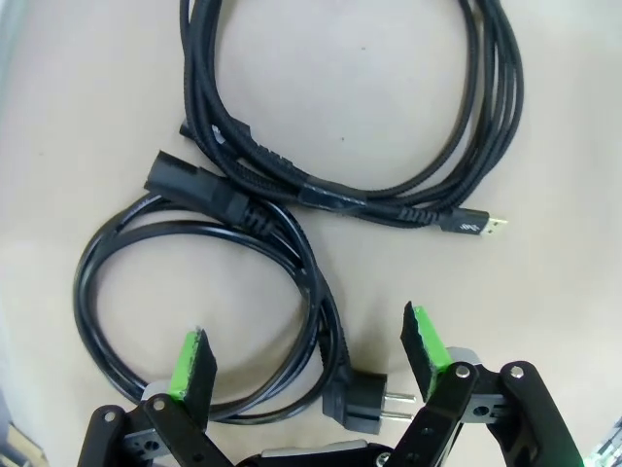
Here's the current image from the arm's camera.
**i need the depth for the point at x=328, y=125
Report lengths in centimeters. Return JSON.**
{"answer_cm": 16.2}

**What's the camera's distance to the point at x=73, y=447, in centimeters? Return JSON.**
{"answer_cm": 23.1}

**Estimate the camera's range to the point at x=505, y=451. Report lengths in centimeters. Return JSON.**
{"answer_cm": 8.2}

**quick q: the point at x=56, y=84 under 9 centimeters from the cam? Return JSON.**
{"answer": false}

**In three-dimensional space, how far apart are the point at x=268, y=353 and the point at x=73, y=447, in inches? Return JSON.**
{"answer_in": 9.3}

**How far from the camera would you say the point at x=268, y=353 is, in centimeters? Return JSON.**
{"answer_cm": 19.7}

